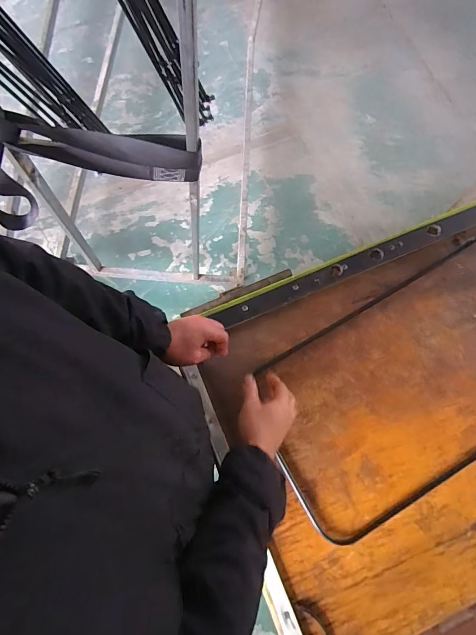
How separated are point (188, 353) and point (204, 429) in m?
0.143

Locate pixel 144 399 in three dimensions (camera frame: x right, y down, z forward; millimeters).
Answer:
(-97, 82, 362)

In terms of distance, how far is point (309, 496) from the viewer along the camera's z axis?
685 mm

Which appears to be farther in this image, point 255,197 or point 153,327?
point 255,197

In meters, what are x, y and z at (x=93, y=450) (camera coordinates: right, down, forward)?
(-0.106, 0.096, 0.258)

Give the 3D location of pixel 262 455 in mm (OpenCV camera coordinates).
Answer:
(33, 194, 523)

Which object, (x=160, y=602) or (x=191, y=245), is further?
(x=191, y=245)

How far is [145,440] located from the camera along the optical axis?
33.7 cm

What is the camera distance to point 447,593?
0.661m

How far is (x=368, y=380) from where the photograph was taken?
731 mm

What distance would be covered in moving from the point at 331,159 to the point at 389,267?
1164 millimetres

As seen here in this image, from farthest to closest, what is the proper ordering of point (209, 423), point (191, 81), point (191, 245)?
point (191, 245) > point (209, 423) > point (191, 81)

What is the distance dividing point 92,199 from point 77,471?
1643mm

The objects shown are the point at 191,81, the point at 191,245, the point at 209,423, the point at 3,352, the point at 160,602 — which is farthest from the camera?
the point at 191,245

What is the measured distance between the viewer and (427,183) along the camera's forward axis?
169.8cm

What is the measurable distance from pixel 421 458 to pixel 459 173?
5.268 ft

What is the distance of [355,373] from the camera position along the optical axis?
732 mm

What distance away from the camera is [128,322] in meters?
0.522

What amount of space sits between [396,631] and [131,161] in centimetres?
94.3

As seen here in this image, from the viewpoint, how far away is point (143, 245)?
1579mm

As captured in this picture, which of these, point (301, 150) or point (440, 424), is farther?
point (301, 150)

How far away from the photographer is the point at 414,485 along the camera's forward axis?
27.30 inches

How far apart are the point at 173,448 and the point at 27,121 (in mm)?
649
